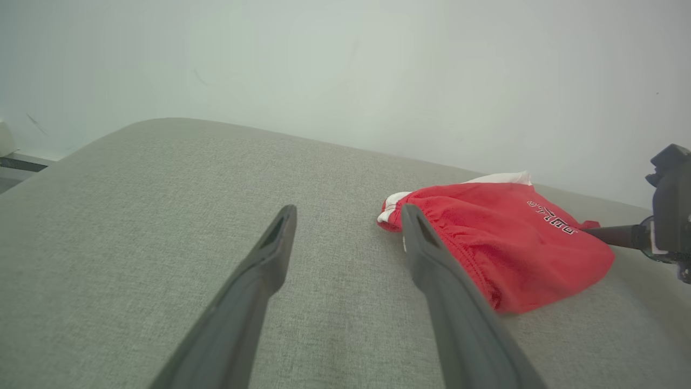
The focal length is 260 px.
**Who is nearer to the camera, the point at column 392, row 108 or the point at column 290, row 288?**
The point at column 290, row 288 is in front.

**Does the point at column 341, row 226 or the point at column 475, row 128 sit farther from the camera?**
That would be the point at column 475, row 128.

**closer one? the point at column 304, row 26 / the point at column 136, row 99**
Closer: the point at column 304, row 26

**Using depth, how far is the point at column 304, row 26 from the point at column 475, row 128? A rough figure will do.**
Just about 42 centimetres.

